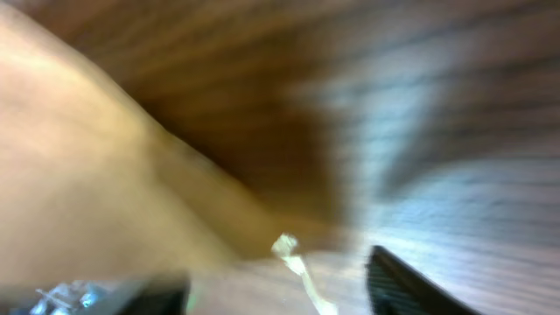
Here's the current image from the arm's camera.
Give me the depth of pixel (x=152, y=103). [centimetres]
11
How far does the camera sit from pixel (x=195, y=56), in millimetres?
88
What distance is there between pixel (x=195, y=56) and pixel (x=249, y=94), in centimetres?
2
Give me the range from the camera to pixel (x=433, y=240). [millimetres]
105
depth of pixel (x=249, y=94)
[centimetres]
9
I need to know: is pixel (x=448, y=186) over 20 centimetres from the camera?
no
